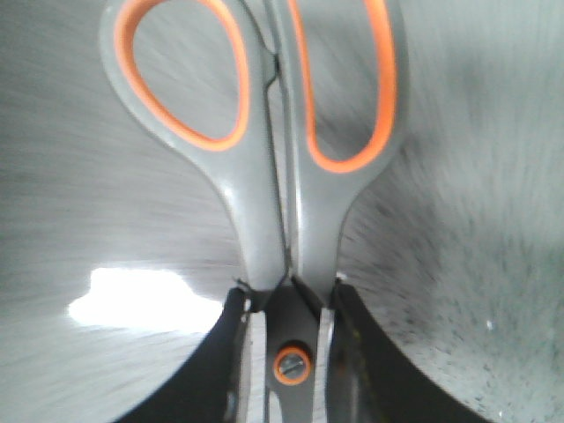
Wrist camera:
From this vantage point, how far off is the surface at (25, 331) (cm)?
about 20.0 centimetres
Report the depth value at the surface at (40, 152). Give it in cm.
about 20.1 centimetres
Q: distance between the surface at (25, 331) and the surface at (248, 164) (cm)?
about 16.0 centimetres
